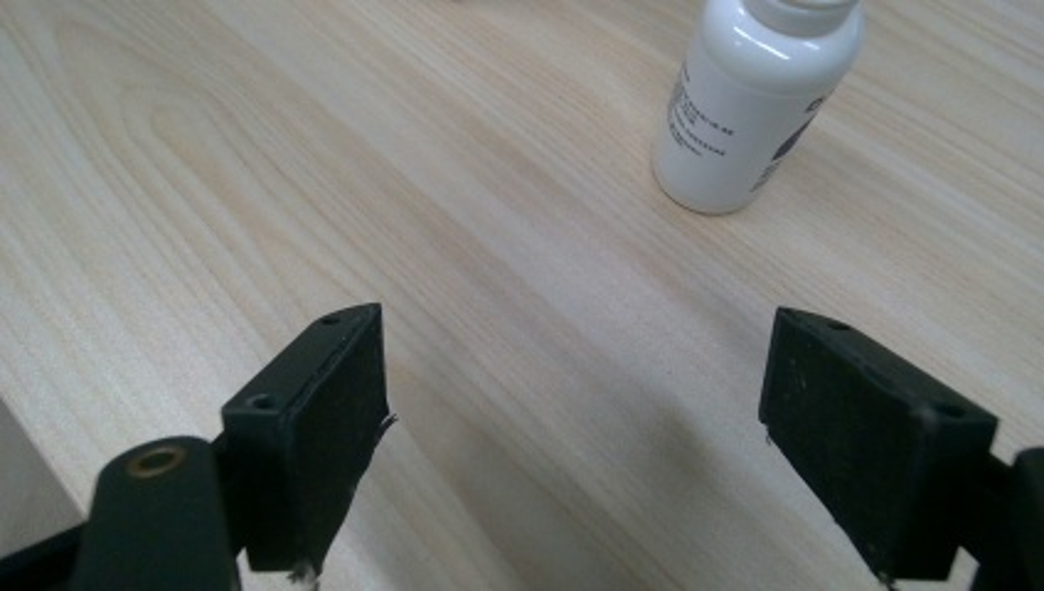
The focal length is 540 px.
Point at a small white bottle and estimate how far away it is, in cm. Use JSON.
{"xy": [774, 48], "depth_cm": 9.8}
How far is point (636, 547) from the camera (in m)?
0.114
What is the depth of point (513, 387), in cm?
12.7
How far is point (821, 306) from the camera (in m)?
0.135
